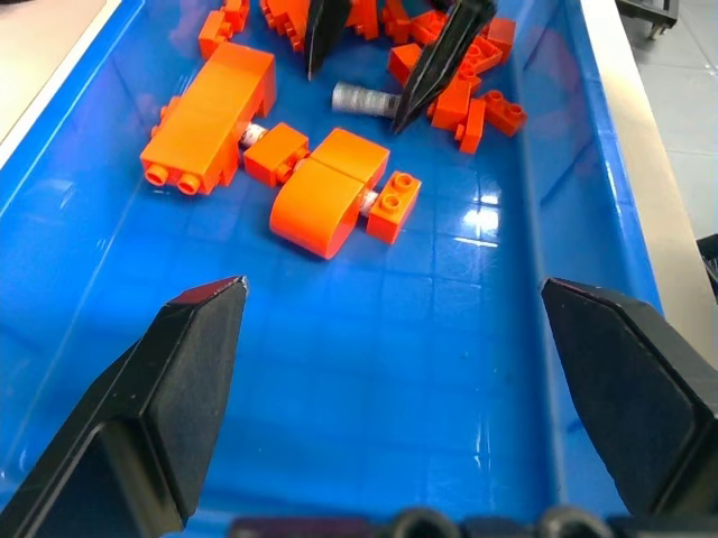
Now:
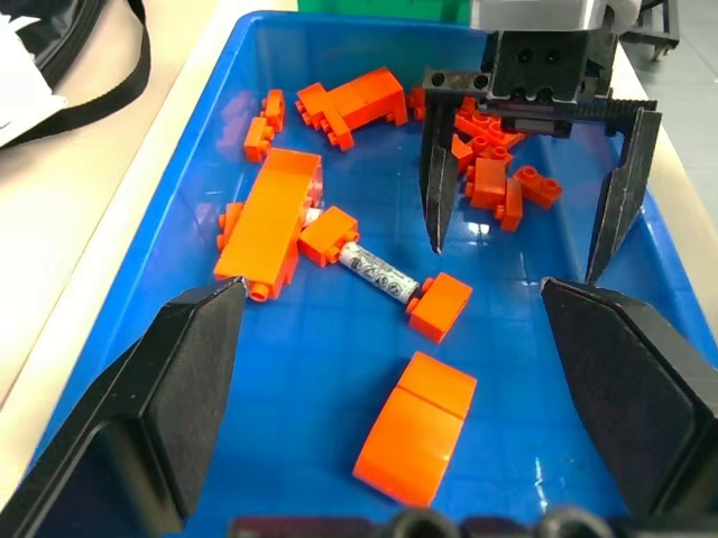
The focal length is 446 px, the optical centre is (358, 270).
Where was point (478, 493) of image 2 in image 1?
[401, 396]
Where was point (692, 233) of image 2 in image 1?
[651, 175]
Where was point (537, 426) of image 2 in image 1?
[469, 339]
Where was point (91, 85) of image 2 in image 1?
out of view
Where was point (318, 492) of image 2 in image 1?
[236, 384]
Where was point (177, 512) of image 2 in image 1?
on the gripper
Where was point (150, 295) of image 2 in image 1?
[68, 163]
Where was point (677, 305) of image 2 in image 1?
[617, 216]
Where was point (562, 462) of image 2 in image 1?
[489, 373]
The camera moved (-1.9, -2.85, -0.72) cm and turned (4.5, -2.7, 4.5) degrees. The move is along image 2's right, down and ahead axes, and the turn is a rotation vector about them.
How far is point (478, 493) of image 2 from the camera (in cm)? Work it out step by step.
Same point in image 1: (401, 396)
Lens distortion: small
With the camera's turn undone = (401, 396) rotated by (-4.5, 2.7, -4.5) degrees = (435, 431)
Parallax in y = 431 − 493 = -62 px
Pixels from centre = 431 − 270 = 161 px
Depth = (focal length × move down − pixels from centre × move ahead) ÷ parallax = (446 × (-2.85) − 161 × (-0.72)) ÷ (-62) = (-1271.1 − (-115.92)) ÷ (-62) = -1155.18 ÷ (-62) = 18.6 cm
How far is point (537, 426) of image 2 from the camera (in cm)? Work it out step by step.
Same point in image 1: (469, 339)
Lens distortion: small
With the camera's turn undone = (469, 339) rotated by (-4.5, 2.7, -4.5) degrees = (500, 366)
Parallax in y = 366 − 426 = -60 px
Pixels from centre = 366 − 270 = 96 px
Depth = (focal length × move down − pixels from centre × move ahead) ÷ parallax = (446 × (-2.85) − 96 × (-0.72)) ÷ (-60) = (-1271.1 − (-69.12)) ÷ (-60) = -1201.98 ÷ (-60) = 20.0 cm
